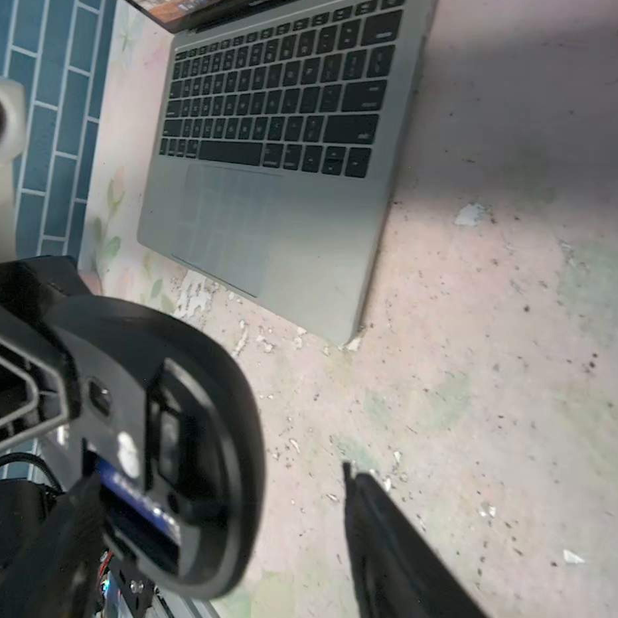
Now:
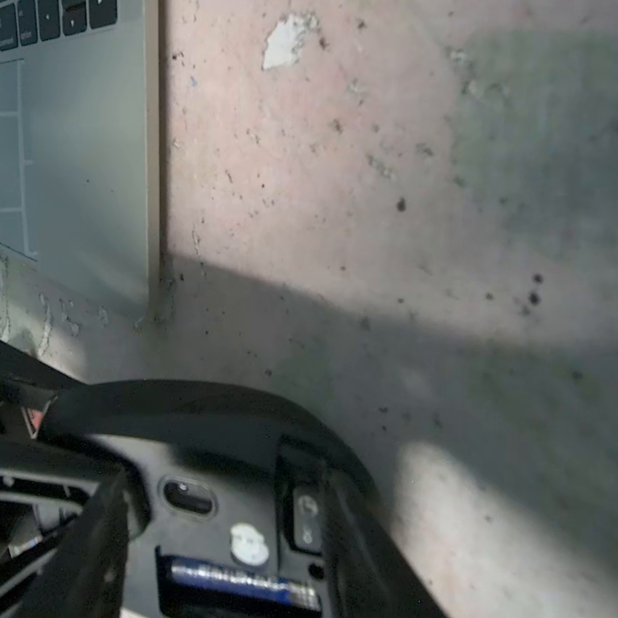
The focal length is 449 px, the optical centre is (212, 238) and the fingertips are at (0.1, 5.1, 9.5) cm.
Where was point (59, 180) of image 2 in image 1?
[291, 251]
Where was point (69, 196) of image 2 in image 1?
[298, 262]
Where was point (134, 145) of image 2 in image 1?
[359, 243]
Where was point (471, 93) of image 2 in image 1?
[570, 263]
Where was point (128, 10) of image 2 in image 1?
[374, 174]
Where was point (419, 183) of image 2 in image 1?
[538, 299]
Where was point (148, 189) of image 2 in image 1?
[364, 270]
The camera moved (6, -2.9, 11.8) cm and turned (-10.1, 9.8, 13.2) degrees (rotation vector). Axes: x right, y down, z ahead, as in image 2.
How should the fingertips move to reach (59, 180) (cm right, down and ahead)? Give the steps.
Match in image 1: (291, 251)
Lens distortion: small
Corrected for the turn = (291, 251) rotated by (10.1, -9.8, -13.2) degrees = (206, 163)
Shift in x = 206 - 59 = 147 px
Pixels from centre = 206 - 212 = -6 px
Depth = (focal length × move right - pixels from centre × move ahead) / shift = (449 × 6 - (-6) × 11.8) / 147 = (2694 - (-70.8)) / 147 = 2764.8 / 147 = 18.8 cm
Right of the camera = (x - centre x) × depth / focal length = (59 - 212) × 18.8 / 449 = -6.4 cm
Down from the camera = (y - centre y) × depth / focal length = (180 - 238) × 18.8 / 449 = -2.4 cm
From the fingertips = (right, down, depth) - fingertips = (-6.4, -2.4, 18.8) - (0.1, 5.1, 9.5) = (-6.5, -7.5, 9.3) cm
Would closing now pinch that exact spot? no
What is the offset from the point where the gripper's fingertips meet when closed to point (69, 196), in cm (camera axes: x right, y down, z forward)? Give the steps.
Match in image 1: (298, 262)
Lens distortion: small
Corrected for the turn = (298, 262) rotated by (10.1, -9.8, -13.2) degrees = (215, 172)
Shift in x = 215 - 69 = 146 px
Pixels from centre = 215 - 212 = 3 px
Depth = (focal length × move right - pixels from centre × move ahead) / shift = (449 × 6 - 3 × 11.8) / 146 = (2694 - 35.4) / 146 = 2658.6 / 146 = 18.2 cm
Right of the camera = (x - centre x) × depth / focal length = (69 - 212) × 18.2 / 449 = -5.8 cm
Down from the camera = (y - centre y) × depth / focal length = (196 - 238) × 18.2 / 449 = -1.7 cm
From the fingertips = (right, down, depth) - fingertips = (-5.8, -1.7, 18.2) - (0.1, 5.1, 9.5) = (-5.9, -6.8, 8.7) cm
Would closing now pinch that exact spot? no
